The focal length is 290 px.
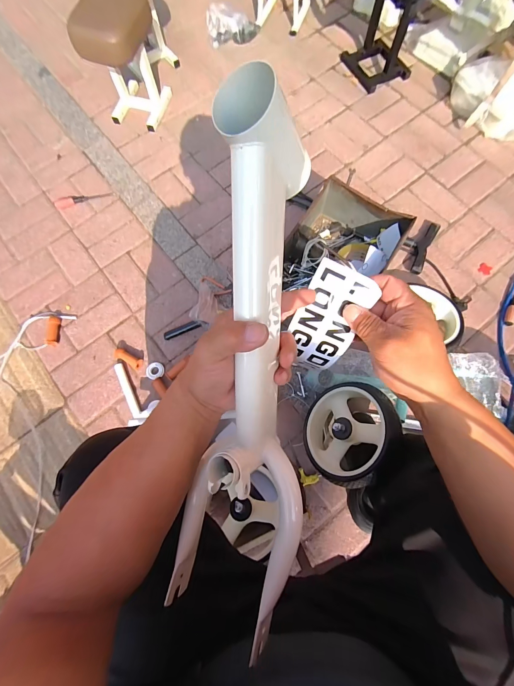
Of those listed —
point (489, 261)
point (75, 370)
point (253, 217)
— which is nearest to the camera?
point (253, 217)

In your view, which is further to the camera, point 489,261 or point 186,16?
point 186,16

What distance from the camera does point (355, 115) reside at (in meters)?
1.075

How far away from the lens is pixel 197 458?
0.969 feet

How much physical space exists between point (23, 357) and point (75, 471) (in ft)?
2.265

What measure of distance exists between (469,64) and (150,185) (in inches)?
47.13

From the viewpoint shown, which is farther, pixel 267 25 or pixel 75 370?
pixel 267 25

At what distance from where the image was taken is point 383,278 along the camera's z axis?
0.293 meters

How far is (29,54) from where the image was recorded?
1.149 meters

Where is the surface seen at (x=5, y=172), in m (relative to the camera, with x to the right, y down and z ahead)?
(-0.879, -0.596, 1.024)

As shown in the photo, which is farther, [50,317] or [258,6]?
[258,6]

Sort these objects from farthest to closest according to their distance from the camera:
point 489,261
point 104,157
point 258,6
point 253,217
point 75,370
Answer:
point 258,6 → point 104,157 → point 489,261 → point 75,370 → point 253,217

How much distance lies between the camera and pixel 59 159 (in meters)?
1.035

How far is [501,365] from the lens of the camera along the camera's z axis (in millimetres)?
853

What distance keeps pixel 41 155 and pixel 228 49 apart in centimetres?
81.7

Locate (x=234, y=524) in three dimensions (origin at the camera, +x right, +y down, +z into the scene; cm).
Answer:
(-5.4, 42.9, 68.9)

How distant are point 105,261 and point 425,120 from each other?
1.238m

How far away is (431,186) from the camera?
1.010 metres

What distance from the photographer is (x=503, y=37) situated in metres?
1.005

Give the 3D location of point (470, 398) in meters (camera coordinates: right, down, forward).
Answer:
(0.196, 0.051, 0.269)

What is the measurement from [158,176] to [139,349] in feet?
2.038

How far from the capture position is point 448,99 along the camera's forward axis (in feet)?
3.572

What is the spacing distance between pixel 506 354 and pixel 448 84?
1.034m
